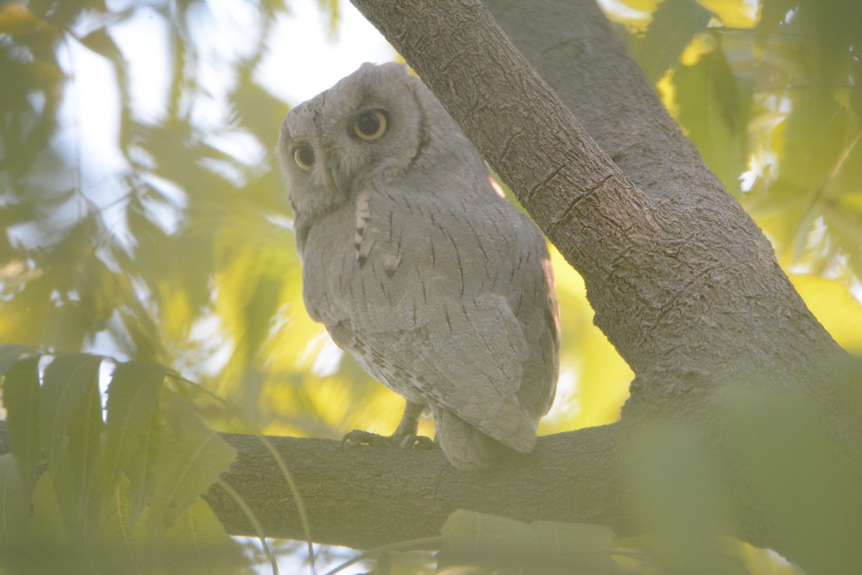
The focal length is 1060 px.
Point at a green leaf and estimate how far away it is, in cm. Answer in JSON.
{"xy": [72, 436], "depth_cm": 36.5}
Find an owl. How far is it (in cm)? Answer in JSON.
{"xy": [423, 263], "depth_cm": 49.8}
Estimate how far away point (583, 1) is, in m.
0.564
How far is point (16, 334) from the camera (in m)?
0.453
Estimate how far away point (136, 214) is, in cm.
47.0
